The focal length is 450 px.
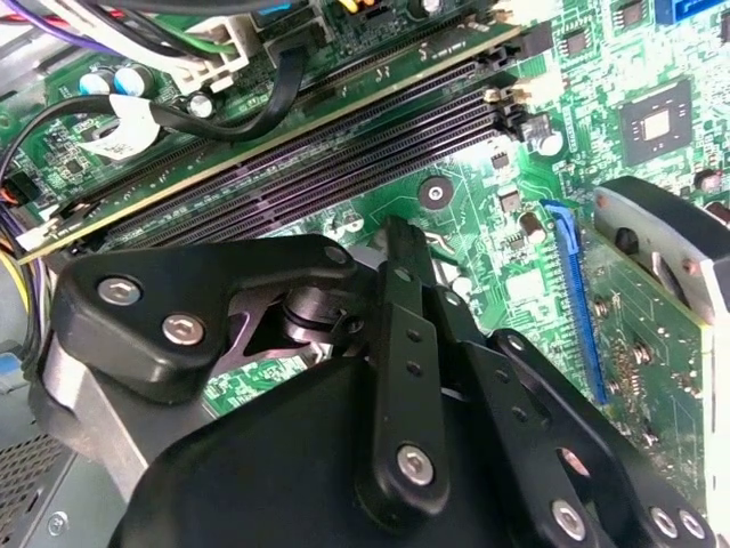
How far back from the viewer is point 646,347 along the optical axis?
0.419 ft

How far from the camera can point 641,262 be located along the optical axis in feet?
0.396

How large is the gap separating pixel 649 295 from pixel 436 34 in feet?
0.283

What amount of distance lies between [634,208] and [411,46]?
0.071 metres

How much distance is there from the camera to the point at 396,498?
0.191 ft

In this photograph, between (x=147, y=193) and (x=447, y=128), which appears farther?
(x=447, y=128)

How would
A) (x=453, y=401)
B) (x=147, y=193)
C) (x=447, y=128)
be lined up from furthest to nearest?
(x=447, y=128), (x=147, y=193), (x=453, y=401)

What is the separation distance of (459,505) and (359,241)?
4.18 inches

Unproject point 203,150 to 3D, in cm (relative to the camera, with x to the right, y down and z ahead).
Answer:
(-4.4, -3.4, 12.4)

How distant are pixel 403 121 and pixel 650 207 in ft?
0.231

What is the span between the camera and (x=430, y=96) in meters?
0.133

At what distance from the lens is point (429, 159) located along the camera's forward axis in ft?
0.463

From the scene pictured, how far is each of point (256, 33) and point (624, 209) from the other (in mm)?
106

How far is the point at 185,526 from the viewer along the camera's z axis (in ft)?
0.163

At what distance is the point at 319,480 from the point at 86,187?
0.131 m

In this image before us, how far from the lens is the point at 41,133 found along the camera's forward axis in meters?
0.135

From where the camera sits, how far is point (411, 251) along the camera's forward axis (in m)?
0.139

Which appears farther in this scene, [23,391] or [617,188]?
[23,391]

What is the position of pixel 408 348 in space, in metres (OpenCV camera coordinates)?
(0.009, 0.015, 0.088)

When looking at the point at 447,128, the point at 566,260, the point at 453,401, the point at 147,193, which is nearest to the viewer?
the point at 453,401

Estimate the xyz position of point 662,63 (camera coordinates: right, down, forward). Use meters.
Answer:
(0.089, -0.062, 0.133)

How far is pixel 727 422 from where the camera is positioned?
4.40 inches

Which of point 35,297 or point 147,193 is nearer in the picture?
point 147,193
